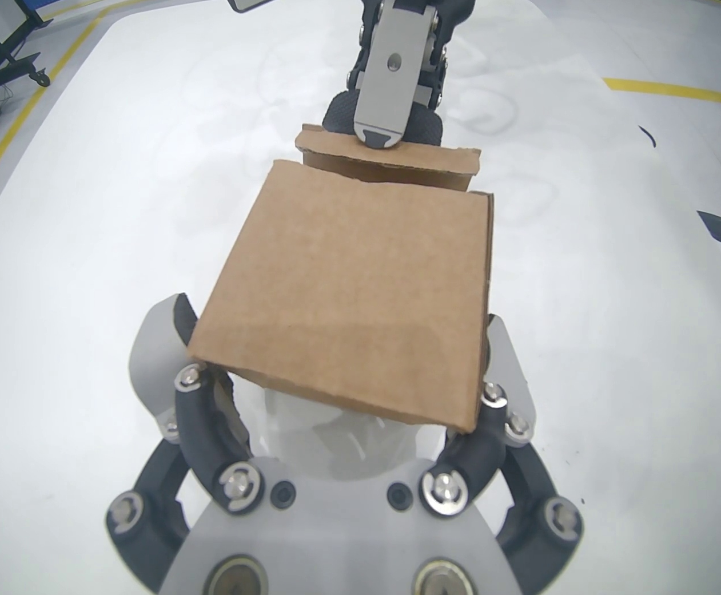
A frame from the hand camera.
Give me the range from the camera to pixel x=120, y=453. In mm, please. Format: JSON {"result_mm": 125}
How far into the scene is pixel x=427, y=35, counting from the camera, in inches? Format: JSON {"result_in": 3.9}
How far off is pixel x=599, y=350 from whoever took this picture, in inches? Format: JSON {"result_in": 6.3}
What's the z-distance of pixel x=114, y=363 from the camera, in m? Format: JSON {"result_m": 0.145}
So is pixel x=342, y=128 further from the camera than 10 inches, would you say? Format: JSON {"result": false}
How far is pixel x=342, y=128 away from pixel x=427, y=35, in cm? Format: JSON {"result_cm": 4.6}
